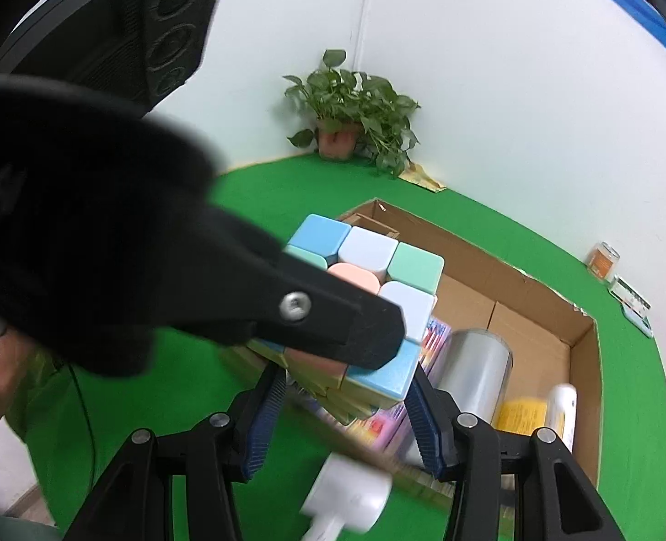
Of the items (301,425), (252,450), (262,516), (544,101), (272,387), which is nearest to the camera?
(252,450)

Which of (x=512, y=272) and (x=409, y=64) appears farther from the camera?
(x=409, y=64)

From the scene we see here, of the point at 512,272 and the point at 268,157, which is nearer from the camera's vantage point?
the point at 512,272

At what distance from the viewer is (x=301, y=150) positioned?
98.1 cm

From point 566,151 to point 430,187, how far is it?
17.98 inches

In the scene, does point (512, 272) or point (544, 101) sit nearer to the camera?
point (512, 272)

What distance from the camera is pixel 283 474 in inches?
7.71

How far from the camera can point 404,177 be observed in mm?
838

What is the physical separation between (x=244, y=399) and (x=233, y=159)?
86.3cm

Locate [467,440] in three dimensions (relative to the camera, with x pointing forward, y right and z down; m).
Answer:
(0.062, 0.038, 0.047)

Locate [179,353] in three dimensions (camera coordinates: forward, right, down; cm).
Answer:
(27.6, -17.5, 9.1)

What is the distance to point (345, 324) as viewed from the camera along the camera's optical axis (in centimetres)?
6.3

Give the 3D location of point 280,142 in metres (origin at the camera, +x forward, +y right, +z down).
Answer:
(0.899, -0.183, -0.444)

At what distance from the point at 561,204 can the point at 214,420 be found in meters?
0.93

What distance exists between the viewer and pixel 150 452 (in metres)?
0.05

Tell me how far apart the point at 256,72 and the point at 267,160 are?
319 millimetres

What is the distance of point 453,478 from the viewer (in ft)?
0.19

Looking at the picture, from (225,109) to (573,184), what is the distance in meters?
1.03

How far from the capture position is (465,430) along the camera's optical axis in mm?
65

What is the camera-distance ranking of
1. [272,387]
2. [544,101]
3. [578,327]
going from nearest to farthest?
1. [272,387]
2. [578,327]
3. [544,101]

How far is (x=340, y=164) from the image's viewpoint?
874 millimetres

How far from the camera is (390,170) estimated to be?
2.850 ft

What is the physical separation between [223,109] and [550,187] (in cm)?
97.4
